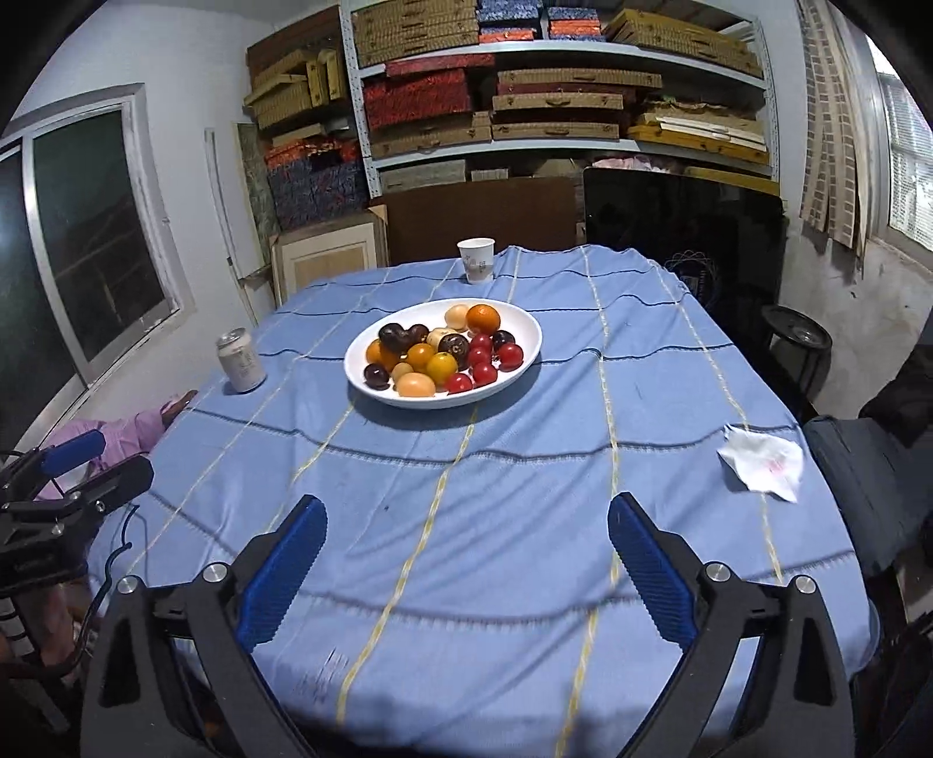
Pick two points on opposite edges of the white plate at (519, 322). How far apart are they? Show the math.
Physical size ~ 24.9 cm
Edge pixels: (346, 373), (541, 334)
Size in the image = sqrt((541 - 346)**2 + (373 - 334)**2) = 199 px
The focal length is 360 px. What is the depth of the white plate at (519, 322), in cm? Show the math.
Distance from the camera = focal length * physical size / size in the image = 360 * 24.9 / 199 = 45.0 cm
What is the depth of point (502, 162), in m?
1.317
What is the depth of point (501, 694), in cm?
15.9
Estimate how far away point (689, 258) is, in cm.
122.2
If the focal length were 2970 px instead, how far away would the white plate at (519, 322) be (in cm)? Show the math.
Distance from the camera = focal length * physical size / size in the image = 2970 * 24.9 / 199 = 371.6 cm
